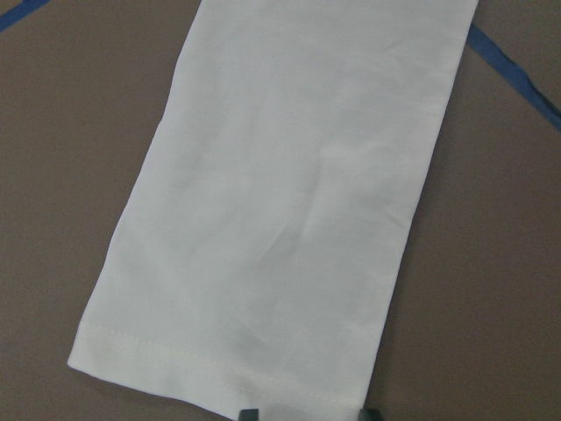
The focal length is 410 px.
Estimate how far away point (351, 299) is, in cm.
16.6
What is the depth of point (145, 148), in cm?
19.4
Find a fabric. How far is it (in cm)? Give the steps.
Pixel: (242, 294)
Edge pixels: (149, 151), (409, 225)
Size in the image = sqrt((409 - 149)^2 + (225 - 151)^2) = 270 px
Real size ≈ 12.2 cm
Distance from the camera = focal length * real size / size in the image = 410 * 12.2 / 270 = 18.5 cm
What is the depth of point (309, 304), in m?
0.17
